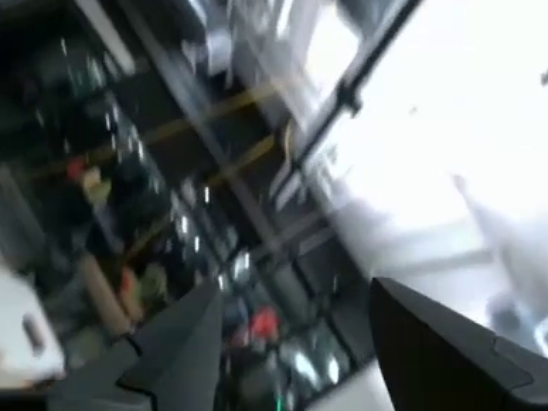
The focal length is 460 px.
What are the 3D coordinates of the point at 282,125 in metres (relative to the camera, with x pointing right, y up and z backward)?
(0.077, 0.810, -4.708)

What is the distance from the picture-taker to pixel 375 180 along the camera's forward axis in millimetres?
3797

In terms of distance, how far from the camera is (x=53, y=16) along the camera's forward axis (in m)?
4.438

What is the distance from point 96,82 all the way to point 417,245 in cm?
332.4

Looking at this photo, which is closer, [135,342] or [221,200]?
[135,342]

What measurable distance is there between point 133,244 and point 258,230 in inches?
46.53

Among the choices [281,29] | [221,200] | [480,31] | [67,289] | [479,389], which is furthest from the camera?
[221,200]

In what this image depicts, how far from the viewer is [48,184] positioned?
4136 mm

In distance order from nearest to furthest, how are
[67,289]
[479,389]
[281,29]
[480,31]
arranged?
[479,389]
[67,289]
[480,31]
[281,29]

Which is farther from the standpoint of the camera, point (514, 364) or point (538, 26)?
point (538, 26)

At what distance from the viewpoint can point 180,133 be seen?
451.0 centimetres

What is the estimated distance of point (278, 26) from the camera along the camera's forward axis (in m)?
4.001

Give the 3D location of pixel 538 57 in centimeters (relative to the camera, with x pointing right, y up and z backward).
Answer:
(127.2, 71.2, -228.0)

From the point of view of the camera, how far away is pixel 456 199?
10.390 ft

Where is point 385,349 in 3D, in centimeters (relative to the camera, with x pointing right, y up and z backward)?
(2.3, -2.9, -9.4)

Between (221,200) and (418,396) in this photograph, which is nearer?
(418,396)

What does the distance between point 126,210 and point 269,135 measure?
5.266 feet

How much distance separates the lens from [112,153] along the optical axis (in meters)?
4.306

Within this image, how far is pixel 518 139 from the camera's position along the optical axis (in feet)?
8.487

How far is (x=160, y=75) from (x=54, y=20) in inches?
45.41

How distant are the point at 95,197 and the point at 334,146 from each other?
223.8cm

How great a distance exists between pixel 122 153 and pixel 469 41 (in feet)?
10.167

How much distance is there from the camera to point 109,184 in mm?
4232
